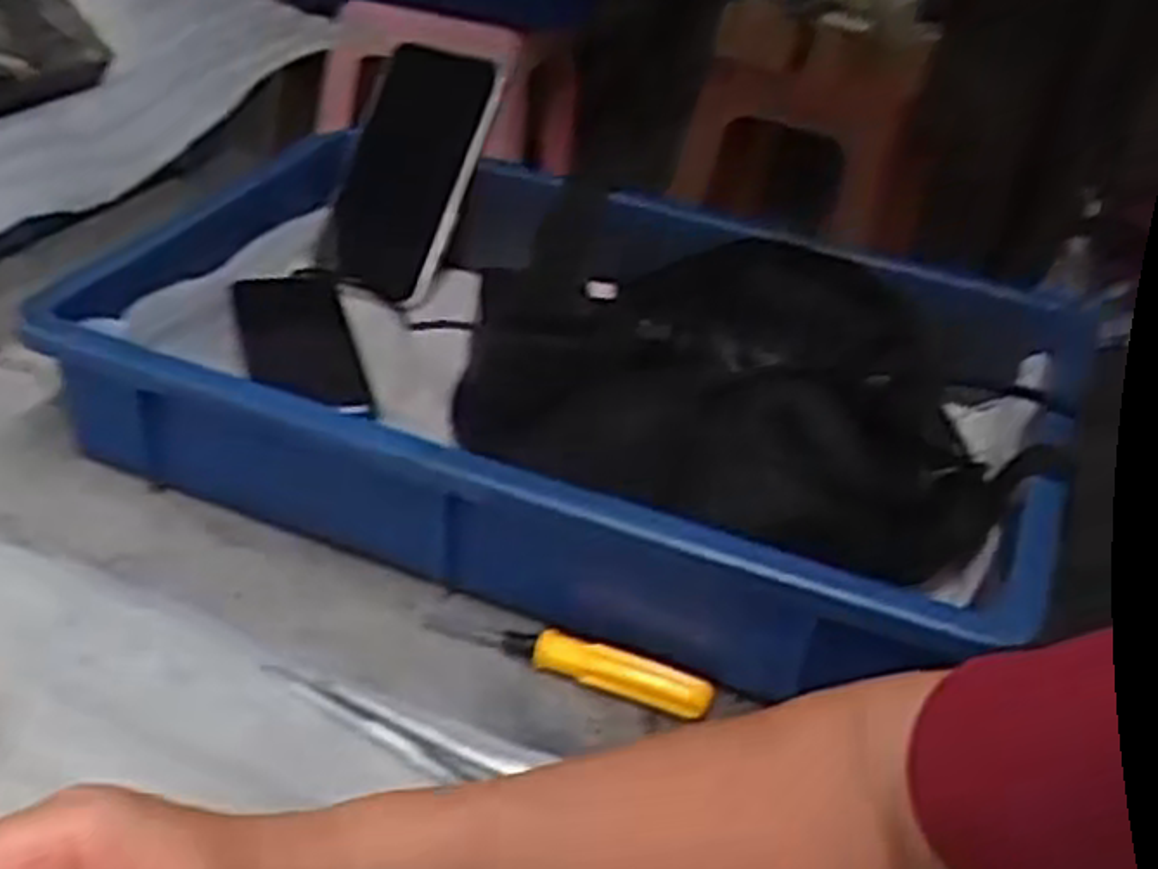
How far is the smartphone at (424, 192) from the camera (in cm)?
71.8
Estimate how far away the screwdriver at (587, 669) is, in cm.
50.8
